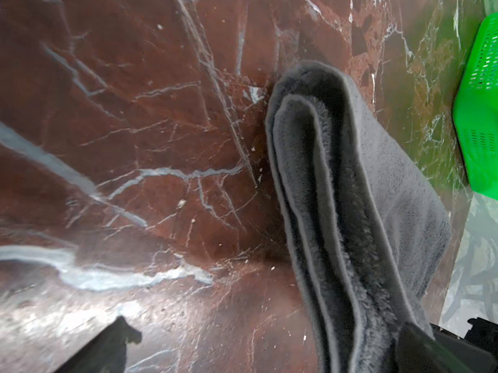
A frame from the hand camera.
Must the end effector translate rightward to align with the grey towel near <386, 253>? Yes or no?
yes
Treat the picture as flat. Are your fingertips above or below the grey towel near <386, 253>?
Below.
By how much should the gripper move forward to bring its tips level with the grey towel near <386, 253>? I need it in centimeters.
4.7 cm forward.
